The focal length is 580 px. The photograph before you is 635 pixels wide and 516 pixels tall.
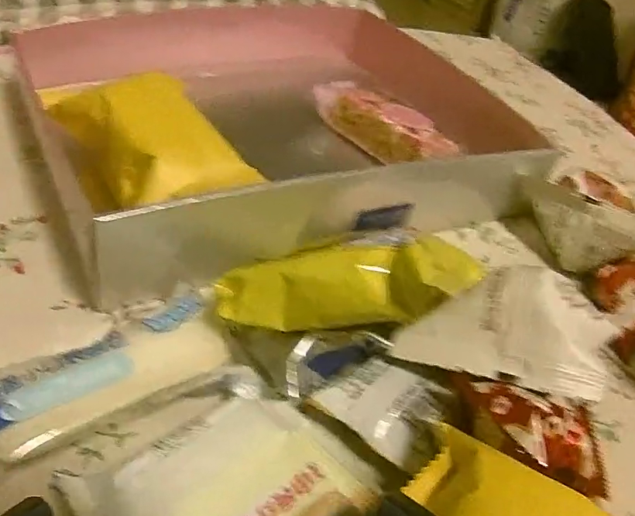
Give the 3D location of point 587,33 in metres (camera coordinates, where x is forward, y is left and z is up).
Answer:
(1.543, -0.837, 0.709)

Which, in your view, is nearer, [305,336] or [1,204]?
[305,336]

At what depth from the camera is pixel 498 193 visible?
30.0cm

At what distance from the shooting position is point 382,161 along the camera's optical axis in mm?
320

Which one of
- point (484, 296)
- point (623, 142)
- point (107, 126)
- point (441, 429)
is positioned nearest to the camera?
point (441, 429)

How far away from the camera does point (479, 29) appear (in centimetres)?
189.8

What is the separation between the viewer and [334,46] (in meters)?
0.428

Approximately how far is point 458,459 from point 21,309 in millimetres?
165

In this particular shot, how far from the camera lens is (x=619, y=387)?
0.802 feet

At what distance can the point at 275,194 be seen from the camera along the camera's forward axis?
21.4cm

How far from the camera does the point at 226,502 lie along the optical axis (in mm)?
154

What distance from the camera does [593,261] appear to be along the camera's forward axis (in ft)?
0.932

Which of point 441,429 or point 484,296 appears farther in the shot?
point 484,296

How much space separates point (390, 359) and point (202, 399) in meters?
0.070

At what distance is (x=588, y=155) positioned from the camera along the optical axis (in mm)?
452

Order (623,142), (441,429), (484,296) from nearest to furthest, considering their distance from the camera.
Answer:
1. (441,429)
2. (484,296)
3. (623,142)

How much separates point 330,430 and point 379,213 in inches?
4.07

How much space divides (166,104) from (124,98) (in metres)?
0.020

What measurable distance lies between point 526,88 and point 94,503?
0.530m

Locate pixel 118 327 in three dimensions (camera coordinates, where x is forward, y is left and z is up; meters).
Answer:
(0.205, 0.074, -0.025)

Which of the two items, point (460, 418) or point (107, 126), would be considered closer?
point (460, 418)

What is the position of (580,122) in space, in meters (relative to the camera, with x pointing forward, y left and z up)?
(0.512, -0.257, 0.139)

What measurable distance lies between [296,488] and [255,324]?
56mm
